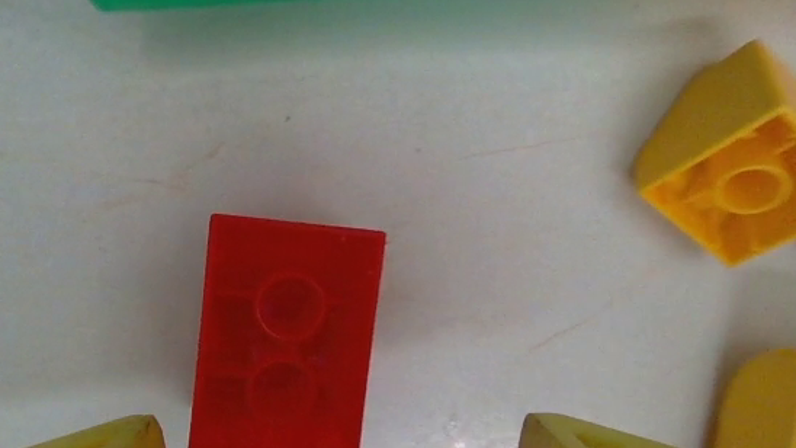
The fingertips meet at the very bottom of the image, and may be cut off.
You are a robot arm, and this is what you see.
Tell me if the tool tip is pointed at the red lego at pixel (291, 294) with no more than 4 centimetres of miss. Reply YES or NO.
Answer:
YES
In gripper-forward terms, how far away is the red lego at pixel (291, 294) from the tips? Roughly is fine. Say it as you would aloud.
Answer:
two centimetres
